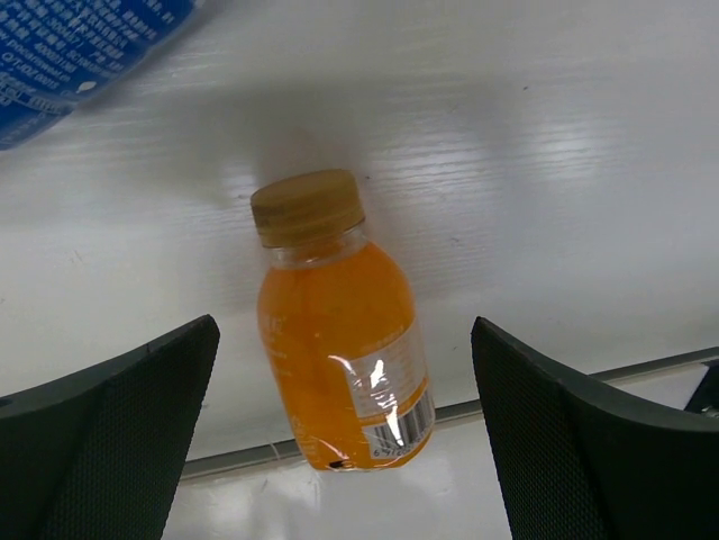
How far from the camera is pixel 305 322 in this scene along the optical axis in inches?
6.10

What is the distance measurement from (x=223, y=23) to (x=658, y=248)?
243 millimetres

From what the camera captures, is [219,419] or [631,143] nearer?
[631,143]

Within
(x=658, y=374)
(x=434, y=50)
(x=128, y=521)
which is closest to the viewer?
(x=128, y=521)

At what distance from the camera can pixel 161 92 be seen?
5.98 inches

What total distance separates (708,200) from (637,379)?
5.35 inches

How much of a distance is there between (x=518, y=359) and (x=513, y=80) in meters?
0.122

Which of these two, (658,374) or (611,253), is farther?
(658,374)

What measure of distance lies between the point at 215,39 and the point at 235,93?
0.018m

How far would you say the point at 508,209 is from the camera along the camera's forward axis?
0.208 m

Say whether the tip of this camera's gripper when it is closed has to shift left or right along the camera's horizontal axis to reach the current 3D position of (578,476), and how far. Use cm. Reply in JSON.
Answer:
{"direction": "right", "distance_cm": 4.3}

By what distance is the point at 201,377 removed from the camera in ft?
0.441

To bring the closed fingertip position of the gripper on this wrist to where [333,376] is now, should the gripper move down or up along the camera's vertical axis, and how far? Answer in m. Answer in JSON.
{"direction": "down", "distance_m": 0.020}

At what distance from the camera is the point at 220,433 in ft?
0.841

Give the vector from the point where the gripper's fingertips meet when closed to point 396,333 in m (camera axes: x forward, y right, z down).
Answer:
(0.012, 0.019, 0.005)

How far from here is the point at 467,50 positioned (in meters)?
0.164

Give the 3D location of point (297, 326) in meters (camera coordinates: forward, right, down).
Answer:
(0.156, -0.022, 0.019)

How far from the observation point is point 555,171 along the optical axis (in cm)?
20.2

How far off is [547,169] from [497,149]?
0.029m

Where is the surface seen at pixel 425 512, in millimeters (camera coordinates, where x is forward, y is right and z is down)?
(351, 53, 191)

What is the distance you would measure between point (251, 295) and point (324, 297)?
0.213 ft

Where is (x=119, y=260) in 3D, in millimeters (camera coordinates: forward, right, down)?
(183, -100, -6)

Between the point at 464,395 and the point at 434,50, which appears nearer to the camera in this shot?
the point at 434,50

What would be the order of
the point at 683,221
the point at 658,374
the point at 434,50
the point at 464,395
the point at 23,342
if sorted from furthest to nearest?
the point at 658,374
the point at 464,395
the point at 683,221
the point at 23,342
the point at 434,50

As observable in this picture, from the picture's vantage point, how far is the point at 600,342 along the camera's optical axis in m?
0.280

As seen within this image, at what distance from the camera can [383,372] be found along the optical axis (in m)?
0.161

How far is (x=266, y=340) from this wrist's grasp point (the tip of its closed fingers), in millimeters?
35
